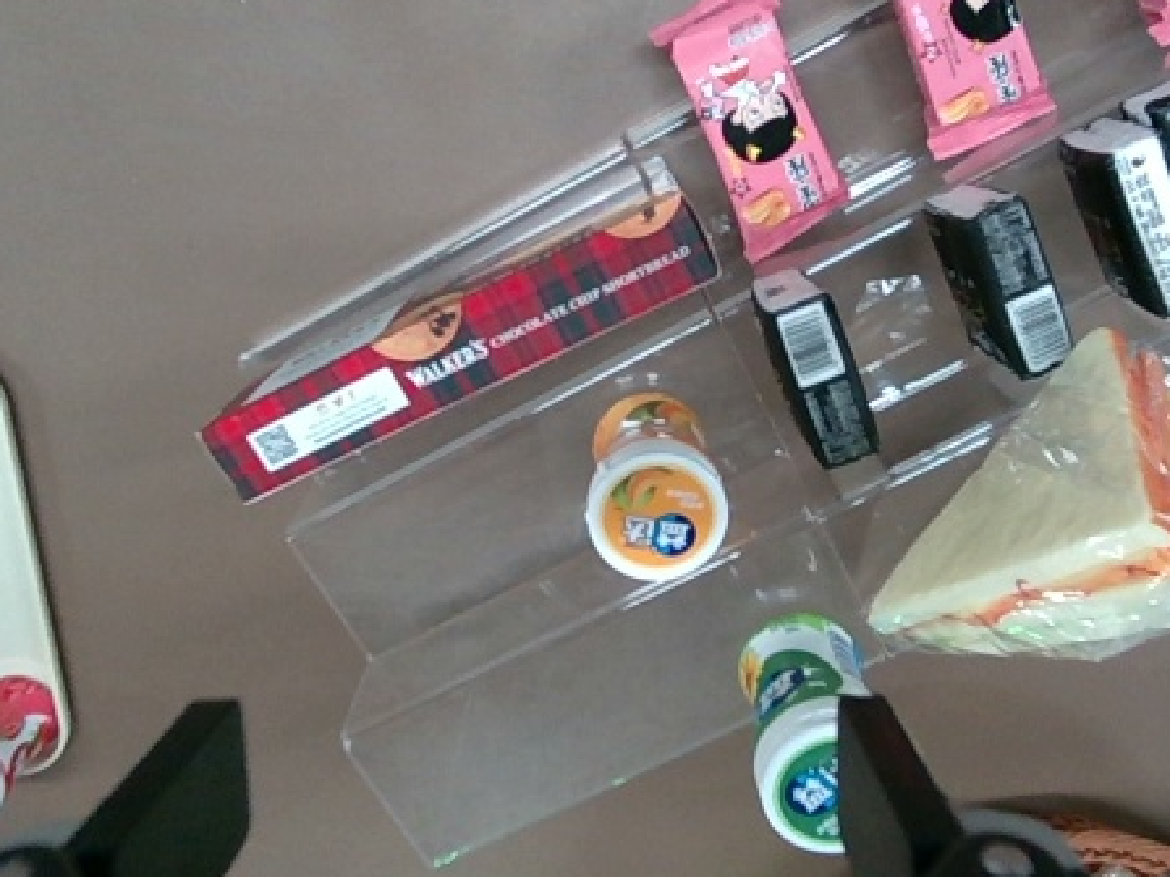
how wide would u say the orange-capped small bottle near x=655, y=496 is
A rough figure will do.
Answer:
roughly 50 mm
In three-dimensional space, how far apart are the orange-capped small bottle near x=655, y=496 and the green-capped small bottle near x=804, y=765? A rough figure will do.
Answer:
roughly 110 mm
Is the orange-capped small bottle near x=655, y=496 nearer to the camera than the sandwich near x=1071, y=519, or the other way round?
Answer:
the sandwich
